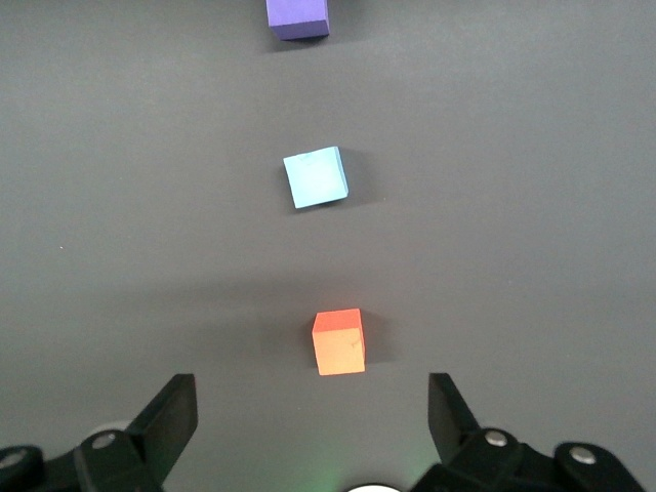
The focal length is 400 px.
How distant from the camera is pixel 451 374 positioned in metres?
0.562

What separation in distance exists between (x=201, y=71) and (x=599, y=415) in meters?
0.712

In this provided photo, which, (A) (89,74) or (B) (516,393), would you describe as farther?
(B) (516,393)

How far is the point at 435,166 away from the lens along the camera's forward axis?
0.493 meters

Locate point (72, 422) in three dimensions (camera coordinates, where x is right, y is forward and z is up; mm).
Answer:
(-417, 634, -283)

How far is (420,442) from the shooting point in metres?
0.593

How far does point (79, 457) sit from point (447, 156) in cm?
47.0

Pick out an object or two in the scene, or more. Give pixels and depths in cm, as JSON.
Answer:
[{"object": "blue block", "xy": [315, 176], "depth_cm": 44.7}, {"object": "purple block", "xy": [298, 17], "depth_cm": 41.1}, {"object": "orange block", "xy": [340, 342], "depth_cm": 49.9}]

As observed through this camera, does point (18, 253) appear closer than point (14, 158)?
No

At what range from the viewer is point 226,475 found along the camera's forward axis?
63.6 centimetres

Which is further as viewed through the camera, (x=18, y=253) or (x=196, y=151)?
(x=18, y=253)

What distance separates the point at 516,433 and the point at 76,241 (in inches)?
27.21

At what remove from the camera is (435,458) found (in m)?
0.598

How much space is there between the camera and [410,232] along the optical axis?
1.692 ft

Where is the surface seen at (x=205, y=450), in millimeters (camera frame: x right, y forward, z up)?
(-200, 627, -324)

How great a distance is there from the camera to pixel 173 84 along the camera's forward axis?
49.2cm

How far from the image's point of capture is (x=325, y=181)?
44.8cm

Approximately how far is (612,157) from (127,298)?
2.188ft
